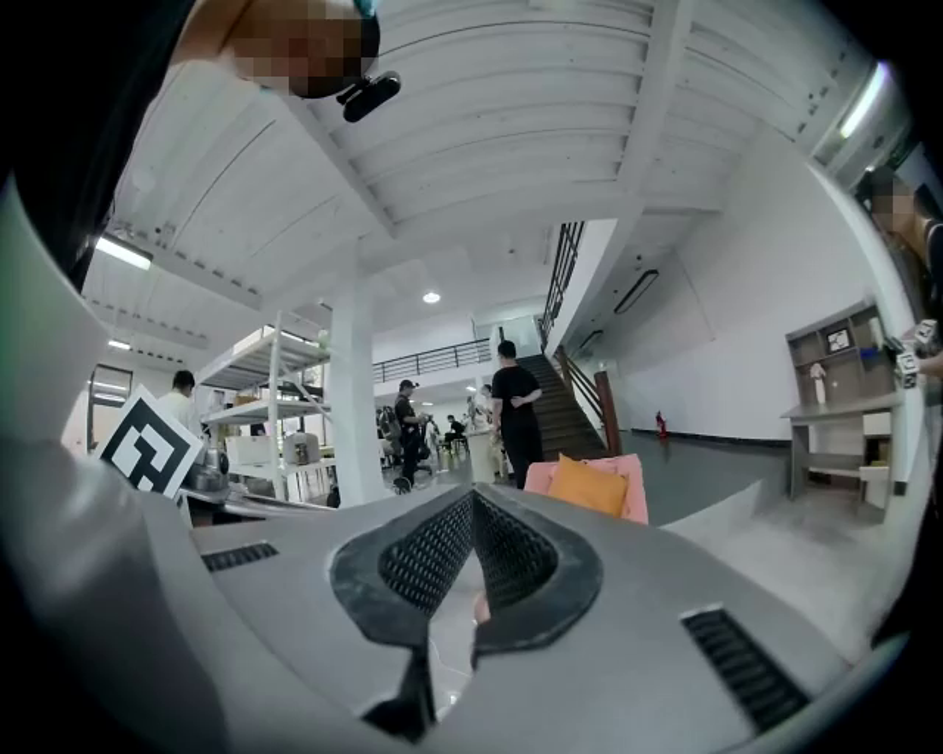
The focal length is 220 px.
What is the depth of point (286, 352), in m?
1.433
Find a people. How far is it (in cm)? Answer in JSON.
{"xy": [516, 389], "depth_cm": 222.5}
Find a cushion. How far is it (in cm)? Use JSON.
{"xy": [581, 485], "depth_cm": 93.2}
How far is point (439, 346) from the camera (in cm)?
805.4
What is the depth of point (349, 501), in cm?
126.6
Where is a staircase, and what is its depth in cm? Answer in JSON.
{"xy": [568, 433], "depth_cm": 354.6}
